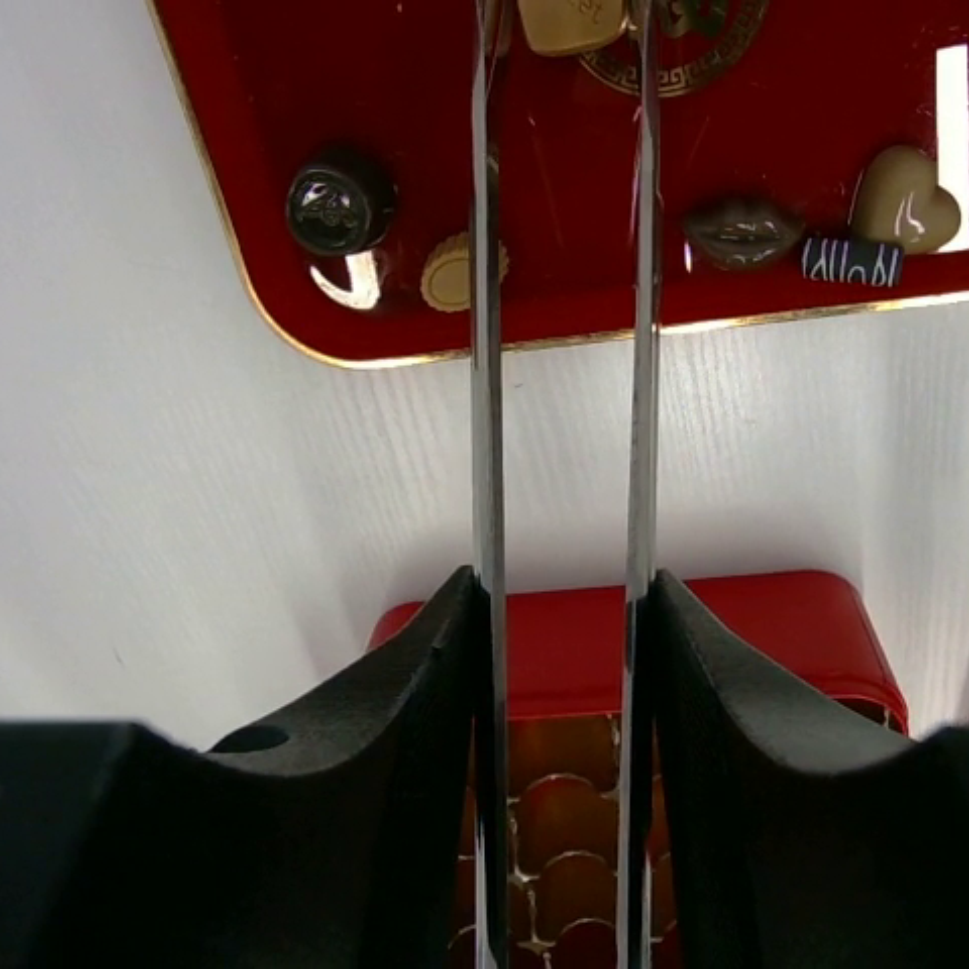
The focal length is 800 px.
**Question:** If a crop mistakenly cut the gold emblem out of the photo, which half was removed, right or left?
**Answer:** right

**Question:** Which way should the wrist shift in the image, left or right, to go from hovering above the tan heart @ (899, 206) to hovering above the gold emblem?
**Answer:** left

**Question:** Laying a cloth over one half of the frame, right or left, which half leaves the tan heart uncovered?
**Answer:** left

